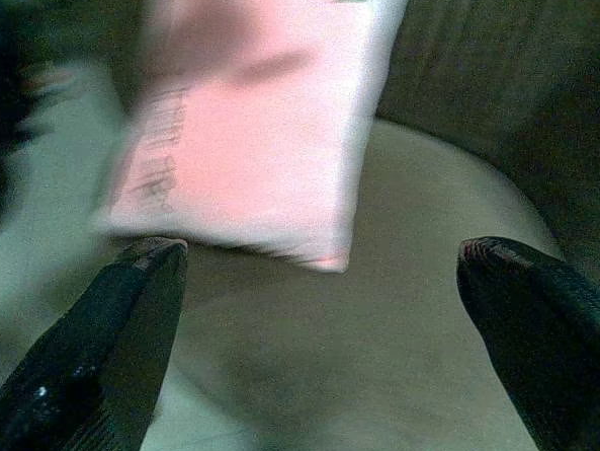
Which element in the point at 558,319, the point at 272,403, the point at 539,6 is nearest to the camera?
the point at 558,319

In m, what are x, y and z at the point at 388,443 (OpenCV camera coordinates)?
(0.085, 0.210, 0.404)

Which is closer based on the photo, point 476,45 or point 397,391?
point 397,391

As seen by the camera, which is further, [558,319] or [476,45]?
[476,45]

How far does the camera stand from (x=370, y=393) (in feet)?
1.355

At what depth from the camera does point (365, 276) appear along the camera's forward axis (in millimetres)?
466

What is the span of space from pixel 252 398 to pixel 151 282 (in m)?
0.364

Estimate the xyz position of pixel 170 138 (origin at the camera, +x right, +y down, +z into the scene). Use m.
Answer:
(-0.146, -0.097, 0.458)

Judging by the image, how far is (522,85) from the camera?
0.588 metres

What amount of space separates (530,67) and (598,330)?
24.60 inches

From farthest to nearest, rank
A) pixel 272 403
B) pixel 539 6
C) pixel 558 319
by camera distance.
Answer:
pixel 539 6 → pixel 272 403 → pixel 558 319

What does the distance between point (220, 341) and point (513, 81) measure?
0.531 m

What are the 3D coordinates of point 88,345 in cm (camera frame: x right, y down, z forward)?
(-3.2, 1.8, 6.1)

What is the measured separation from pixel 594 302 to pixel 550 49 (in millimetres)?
619

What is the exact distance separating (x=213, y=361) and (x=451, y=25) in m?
0.540

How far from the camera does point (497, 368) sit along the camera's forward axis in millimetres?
90

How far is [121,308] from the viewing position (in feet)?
0.220

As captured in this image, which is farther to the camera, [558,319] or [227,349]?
[227,349]

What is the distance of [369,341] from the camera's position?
0.434 m

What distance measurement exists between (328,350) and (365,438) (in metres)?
0.088

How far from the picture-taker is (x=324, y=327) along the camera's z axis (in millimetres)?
432

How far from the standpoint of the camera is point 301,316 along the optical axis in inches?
17.00

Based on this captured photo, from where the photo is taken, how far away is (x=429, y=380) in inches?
16.69
